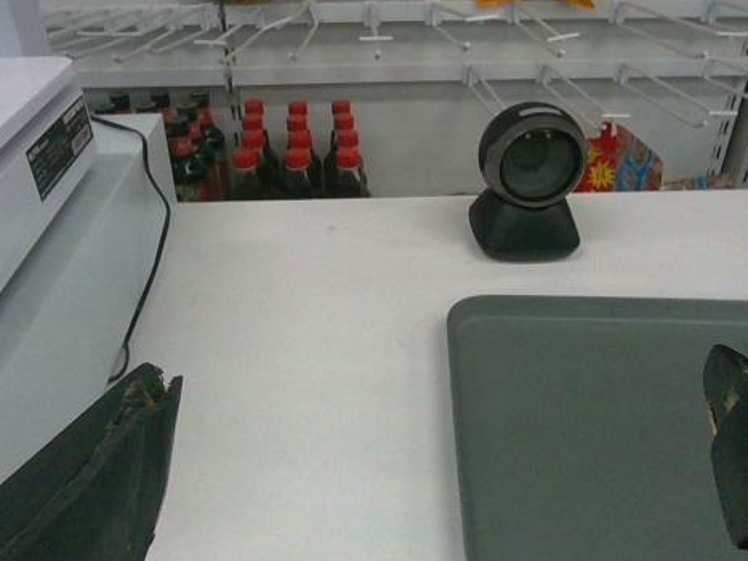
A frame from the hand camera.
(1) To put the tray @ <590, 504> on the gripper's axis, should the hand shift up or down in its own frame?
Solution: down
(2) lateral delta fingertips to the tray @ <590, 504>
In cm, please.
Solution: right by 11.2
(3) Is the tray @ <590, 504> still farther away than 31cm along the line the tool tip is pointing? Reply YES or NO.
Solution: NO
